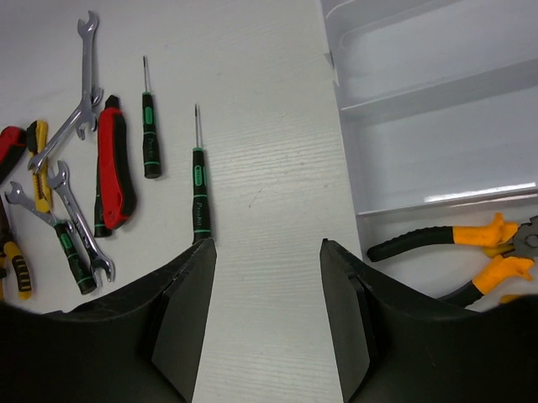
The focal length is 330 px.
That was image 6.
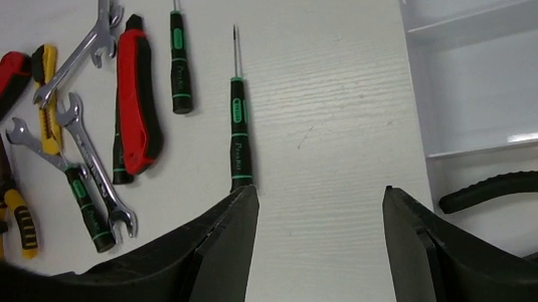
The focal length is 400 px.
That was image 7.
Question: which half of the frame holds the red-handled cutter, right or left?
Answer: left

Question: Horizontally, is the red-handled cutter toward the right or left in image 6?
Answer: left

